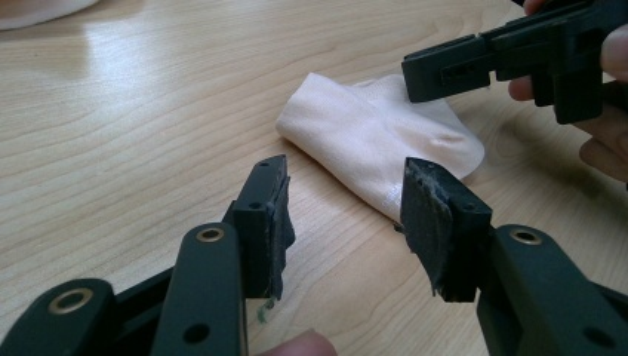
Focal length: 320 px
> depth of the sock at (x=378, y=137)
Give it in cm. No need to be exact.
15 centimetres
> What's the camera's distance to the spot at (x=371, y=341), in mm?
114 millimetres
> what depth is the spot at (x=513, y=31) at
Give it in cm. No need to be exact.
15 centimetres
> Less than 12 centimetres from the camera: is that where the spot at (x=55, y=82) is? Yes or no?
no
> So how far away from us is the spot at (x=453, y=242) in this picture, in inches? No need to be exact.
3 inches
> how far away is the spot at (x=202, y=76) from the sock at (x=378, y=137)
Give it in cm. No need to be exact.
10 centimetres
